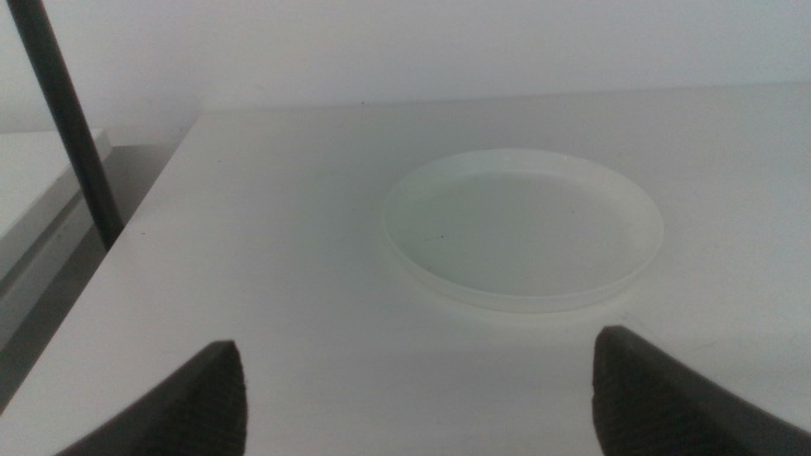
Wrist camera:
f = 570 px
Along the gripper's pointing direction, would the white bowl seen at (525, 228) lie beyond a 45 cm advance? Reply YES or NO. NO
Tell me the along-axis distance from the gripper's tips to the dark slanted pole. Roughly is fine. Tell me briefly. Roughly 31 cm.
What lateral offset separates the dark slanted pole from the gripper's fingertips? Roughly is fine. Answer in a sentence. I'd say 24 cm to the left.
Work out how far left or right the white bowl is from the claw. Roughly is fine. Tell me briefly. Looks like 8 cm to the right.
